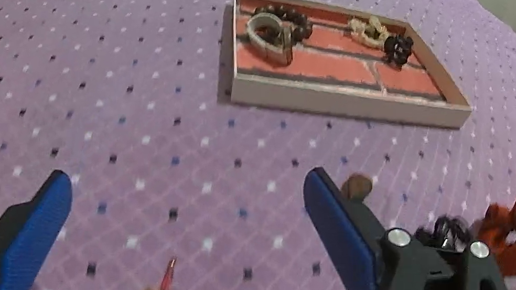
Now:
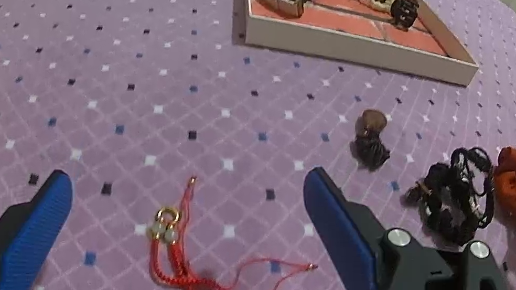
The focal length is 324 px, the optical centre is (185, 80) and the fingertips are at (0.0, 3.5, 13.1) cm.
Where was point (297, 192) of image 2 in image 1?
[274, 270]
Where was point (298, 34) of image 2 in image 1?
[285, 89]
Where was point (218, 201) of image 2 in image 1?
[197, 282]
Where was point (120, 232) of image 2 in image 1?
out of view
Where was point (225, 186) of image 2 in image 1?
[204, 267]
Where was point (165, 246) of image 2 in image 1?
out of view
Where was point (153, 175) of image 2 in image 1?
[135, 257]
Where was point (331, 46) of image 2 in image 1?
[320, 102]
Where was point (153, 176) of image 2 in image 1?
[135, 258]
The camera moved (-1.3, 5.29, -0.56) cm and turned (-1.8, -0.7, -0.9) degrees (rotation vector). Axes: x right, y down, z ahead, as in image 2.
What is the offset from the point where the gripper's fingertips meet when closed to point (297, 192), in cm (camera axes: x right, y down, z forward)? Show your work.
In image 1: (274, 270)
Lens distortion: too large to triangulate
Depth ≈ 20.4 cm
Right of the camera ≈ 7.7 cm
Down from the camera ≈ 7.7 cm
Offset = (right, down, depth) - fingertips = (7.7, 7.7, 20.4) - (0.0, 3.5, 13.1) = (7.7, 4.2, 7.3) cm
Would closing now pinch that exact spot? no
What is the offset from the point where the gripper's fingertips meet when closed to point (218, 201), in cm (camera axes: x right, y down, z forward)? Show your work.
In image 1: (197, 282)
Lens distortion: too large to triangulate
Depth ≈ 19.8 cm
Right of the camera ≈ 2.1 cm
Down from the camera ≈ 7.8 cm
Offset = (right, down, depth) - fingertips = (2.1, 7.8, 19.8) - (0.0, 3.5, 13.1) = (2.1, 4.3, 6.7) cm
Would closing now pinch that exact spot? no
